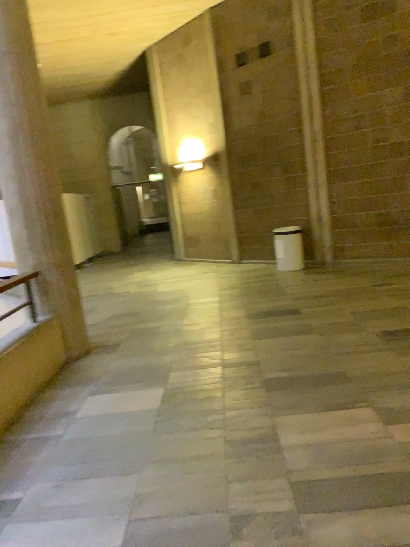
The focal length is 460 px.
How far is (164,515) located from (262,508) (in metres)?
0.45

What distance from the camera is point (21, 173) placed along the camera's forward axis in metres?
4.08

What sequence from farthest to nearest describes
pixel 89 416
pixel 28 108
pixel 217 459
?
1. pixel 28 108
2. pixel 89 416
3. pixel 217 459

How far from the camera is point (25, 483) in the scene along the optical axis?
2.48 metres

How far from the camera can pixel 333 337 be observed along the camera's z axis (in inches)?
161

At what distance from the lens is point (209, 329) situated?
4832 mm

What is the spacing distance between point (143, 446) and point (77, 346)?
2.04m

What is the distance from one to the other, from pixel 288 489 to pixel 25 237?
3158 mm

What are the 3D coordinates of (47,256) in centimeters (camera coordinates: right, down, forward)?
(-148, -10, 429)

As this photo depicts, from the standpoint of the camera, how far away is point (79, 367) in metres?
4.22

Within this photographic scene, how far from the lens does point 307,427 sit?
266cm

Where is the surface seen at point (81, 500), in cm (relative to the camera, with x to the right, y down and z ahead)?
(-61, 115, 226)

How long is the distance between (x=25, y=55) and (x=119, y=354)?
290 centimetres

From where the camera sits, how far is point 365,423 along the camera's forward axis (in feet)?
8.60

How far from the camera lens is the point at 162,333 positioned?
4.89 meters

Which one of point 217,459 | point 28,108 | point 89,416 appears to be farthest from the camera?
point 28,108

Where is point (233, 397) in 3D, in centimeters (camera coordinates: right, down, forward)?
(20, 91, 318)

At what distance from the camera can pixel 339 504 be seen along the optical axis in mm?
1996

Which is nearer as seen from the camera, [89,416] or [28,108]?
[89,416]

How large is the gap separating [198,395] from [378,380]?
4.12 feet

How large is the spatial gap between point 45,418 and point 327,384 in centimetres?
201

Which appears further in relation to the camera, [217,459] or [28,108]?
[28,108]
